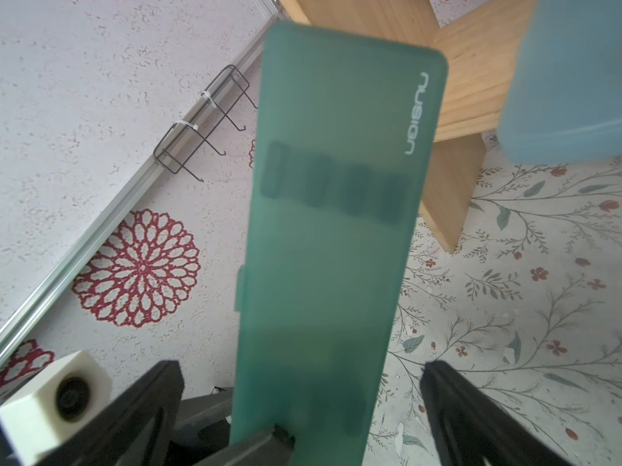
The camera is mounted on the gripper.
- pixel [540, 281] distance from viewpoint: 316 millimetres.
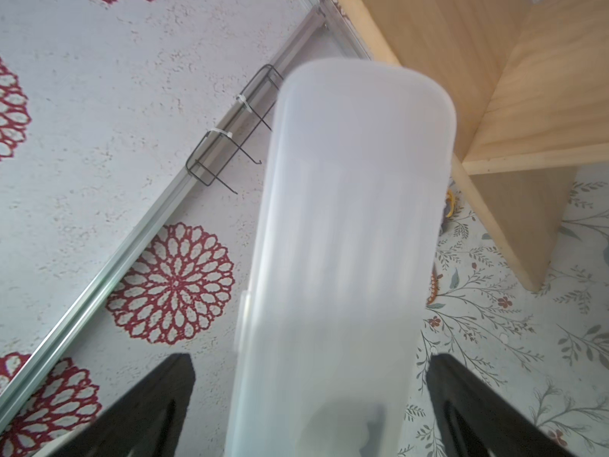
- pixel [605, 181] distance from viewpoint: 308 millimetres.
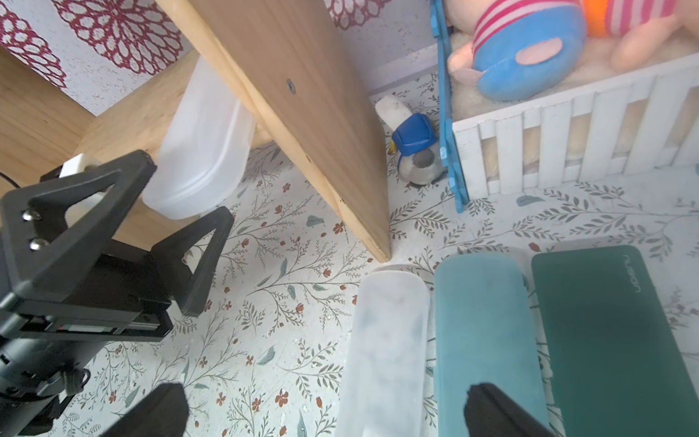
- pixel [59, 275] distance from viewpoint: 148 millimetres.
